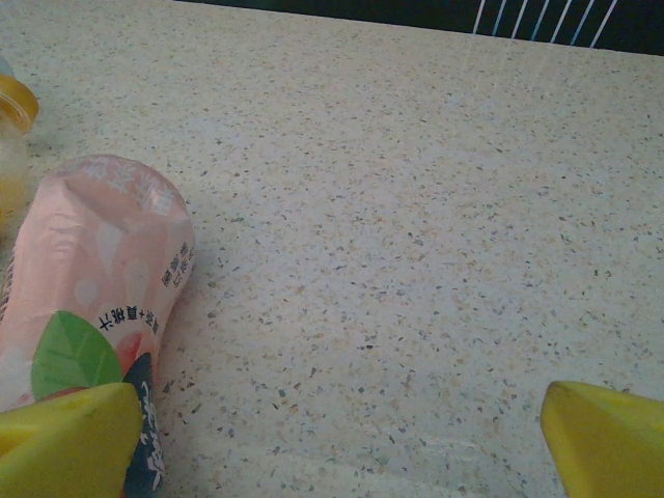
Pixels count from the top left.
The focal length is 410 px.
the pink-labelled bottle located at 93,280 relative to the jaws, all three axes please
A: 3.0 inches left, 0.3 inches up and 1.6 inches forward
B: 3.0 inches right, 0.3 inches up and 1.6 inches forward
A: 3.0 inches left, 0.3 inches up and 1.6 inches forward
Do we move right or left to line up with the orange-capped bottle located at 12,114?
A: left
B: right
A: left
Looking at this wrist-camera photo, should the end effector go up or down to be pointed right at the orange-capped bottle located at 12,114?
A: down
B: up
B: up
Along the approach axis, how far is the orange-capped bottle located at 12,114 ahead of the jaws?
A: 12.9 inches
B: 6.8 inches
B: 6.8 inches
